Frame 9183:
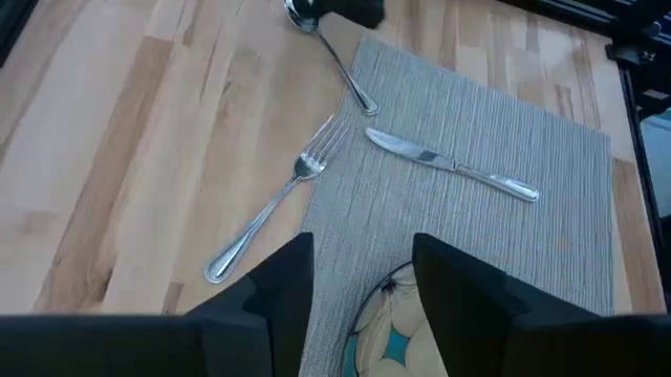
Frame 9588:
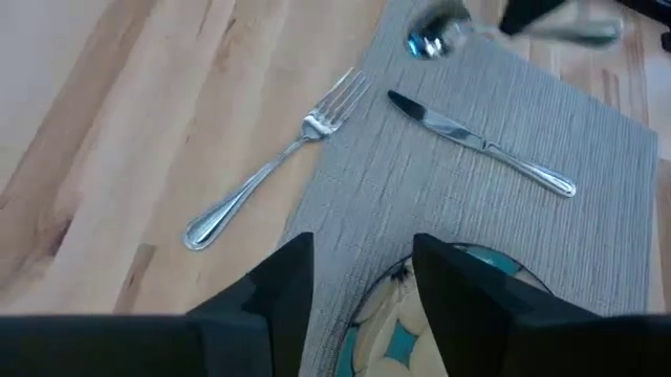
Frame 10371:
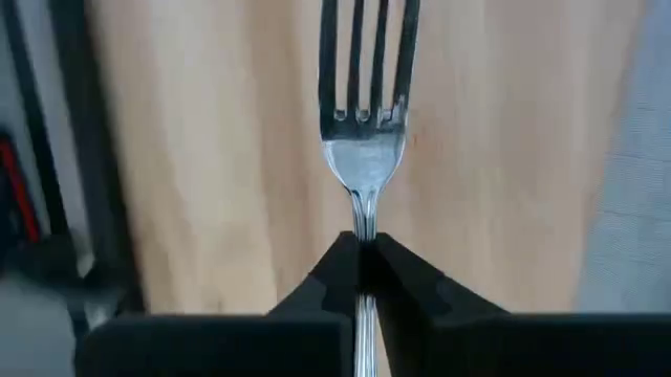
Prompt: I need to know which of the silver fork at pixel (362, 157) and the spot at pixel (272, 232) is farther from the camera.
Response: The spot at pixel (272, 232), by depth.

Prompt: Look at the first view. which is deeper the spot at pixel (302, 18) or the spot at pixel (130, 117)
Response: The spot at pixel (302, 18) is the more distant one.

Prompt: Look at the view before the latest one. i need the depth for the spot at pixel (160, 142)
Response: Maybe 25.6 centimeters.

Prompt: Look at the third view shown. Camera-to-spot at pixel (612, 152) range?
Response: 18.2 centimeters, roughly.

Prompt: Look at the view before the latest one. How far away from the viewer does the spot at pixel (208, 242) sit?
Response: I'd say 24.7 centimeters.

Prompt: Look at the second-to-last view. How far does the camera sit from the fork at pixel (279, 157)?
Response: I'd say 27.6 centimeters.

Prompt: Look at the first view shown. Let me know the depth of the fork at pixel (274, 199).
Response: Estimated at 32.6 centimeters.

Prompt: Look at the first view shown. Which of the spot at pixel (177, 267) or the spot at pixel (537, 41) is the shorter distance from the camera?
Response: The spot at pixel (177, 267) is closer to the camera.

